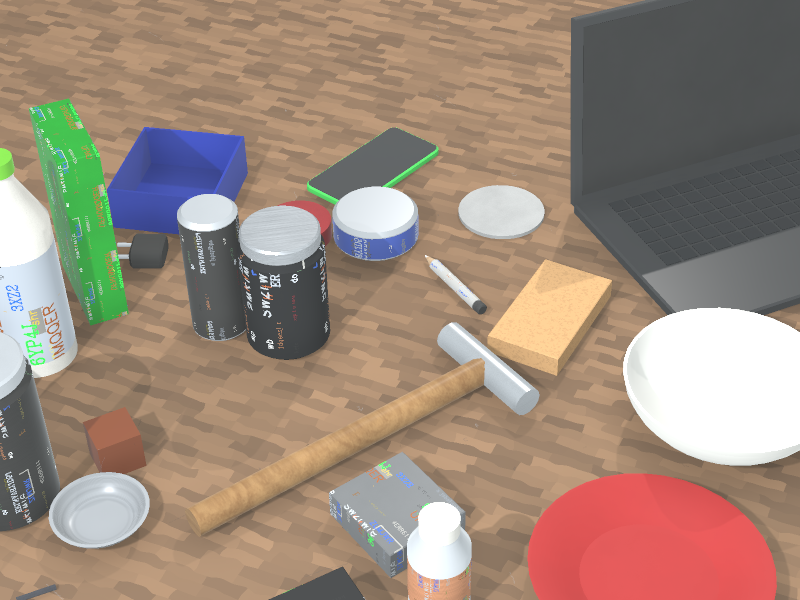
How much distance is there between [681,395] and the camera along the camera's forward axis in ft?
3.992

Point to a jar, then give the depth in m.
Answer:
(284, 282), 1.202 m

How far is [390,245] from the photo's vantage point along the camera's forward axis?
136.2cm

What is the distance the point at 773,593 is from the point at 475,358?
13.03 inches

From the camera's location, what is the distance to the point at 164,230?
141.4 centimetres

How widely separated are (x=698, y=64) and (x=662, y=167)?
0.112 meters

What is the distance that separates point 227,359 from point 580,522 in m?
0.363

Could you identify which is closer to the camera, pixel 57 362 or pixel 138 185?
pixel 57 362

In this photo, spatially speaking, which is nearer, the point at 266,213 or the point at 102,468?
the point at 102,468

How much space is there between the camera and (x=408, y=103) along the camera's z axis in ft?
5.240

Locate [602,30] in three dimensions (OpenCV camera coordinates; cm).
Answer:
(19.2, -25.6, 133.1)

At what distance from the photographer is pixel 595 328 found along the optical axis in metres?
1.293

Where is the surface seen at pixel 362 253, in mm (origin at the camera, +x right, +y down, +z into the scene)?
(-37, -45, 1367)

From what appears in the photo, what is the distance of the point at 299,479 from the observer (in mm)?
1136

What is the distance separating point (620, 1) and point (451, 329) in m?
0.699

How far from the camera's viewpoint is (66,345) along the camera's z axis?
4.115ft

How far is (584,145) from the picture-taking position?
138.9 centimetres
